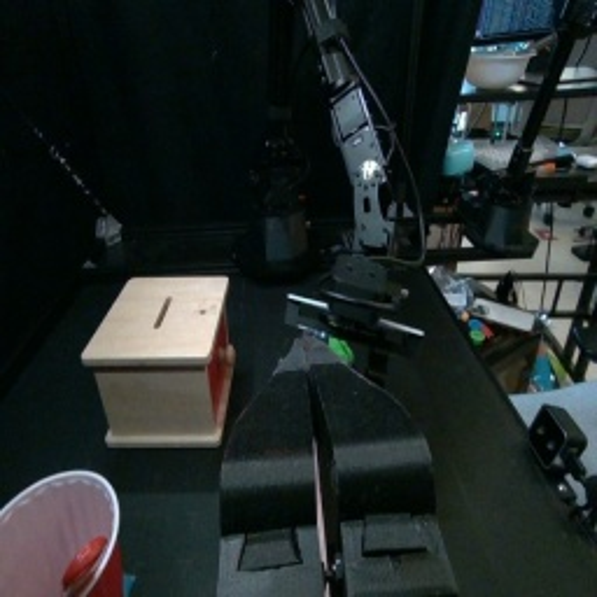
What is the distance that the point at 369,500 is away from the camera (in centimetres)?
7.0

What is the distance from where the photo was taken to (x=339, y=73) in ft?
1.863

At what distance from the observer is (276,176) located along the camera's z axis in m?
0.771
